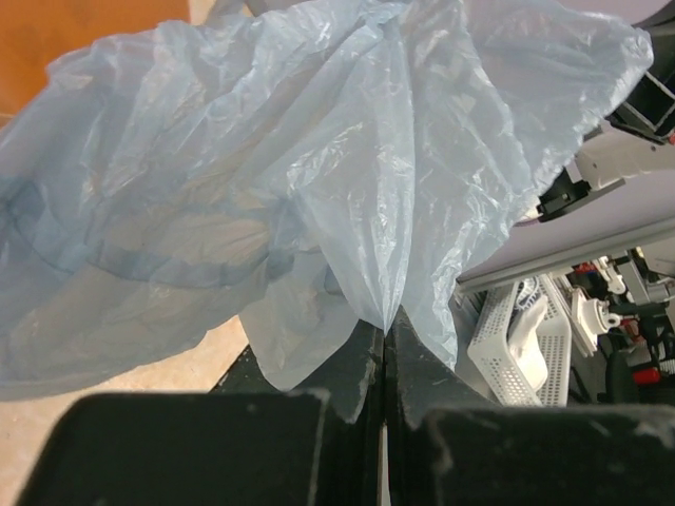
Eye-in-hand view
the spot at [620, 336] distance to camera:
160 inches
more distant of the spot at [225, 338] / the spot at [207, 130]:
the spot at [225, 338]
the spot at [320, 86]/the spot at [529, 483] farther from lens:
the spot at [320, 86]
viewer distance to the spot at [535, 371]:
37 inches
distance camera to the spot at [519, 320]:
36 inches
